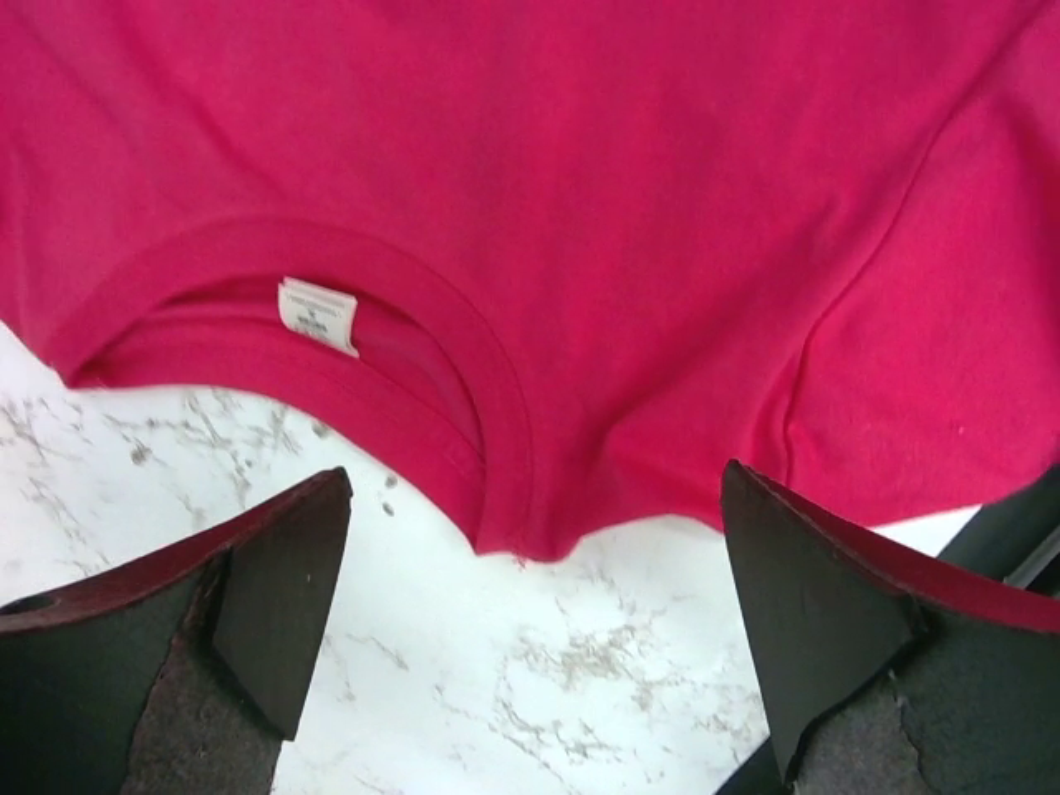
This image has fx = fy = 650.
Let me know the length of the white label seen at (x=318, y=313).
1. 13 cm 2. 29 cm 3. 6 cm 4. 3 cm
4.

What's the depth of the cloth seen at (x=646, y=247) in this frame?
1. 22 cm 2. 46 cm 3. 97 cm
1.

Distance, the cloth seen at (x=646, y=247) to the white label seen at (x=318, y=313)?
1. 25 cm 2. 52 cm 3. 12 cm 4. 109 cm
3.

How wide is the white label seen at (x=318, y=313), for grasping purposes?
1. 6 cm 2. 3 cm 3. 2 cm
3.

